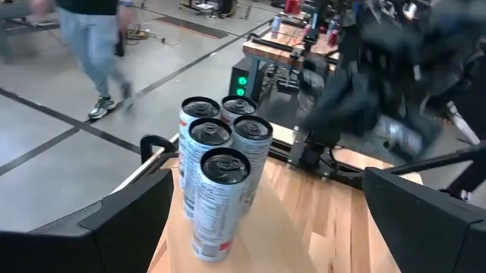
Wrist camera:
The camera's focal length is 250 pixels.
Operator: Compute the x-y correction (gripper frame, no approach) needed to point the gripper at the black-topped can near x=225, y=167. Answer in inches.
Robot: It's 1.2 in left and 2.3 in down in the gripper's frame.
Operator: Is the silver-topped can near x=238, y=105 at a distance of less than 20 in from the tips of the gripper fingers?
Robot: yes
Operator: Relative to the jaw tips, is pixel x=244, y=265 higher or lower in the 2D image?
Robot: Pixel x=244, y=265 is lower in the 2D image.
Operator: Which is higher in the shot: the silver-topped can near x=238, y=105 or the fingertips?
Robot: The silver-topped can near x=238, y=105 is higher in the shot.
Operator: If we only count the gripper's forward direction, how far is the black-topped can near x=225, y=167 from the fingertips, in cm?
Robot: About 13.2 cm.
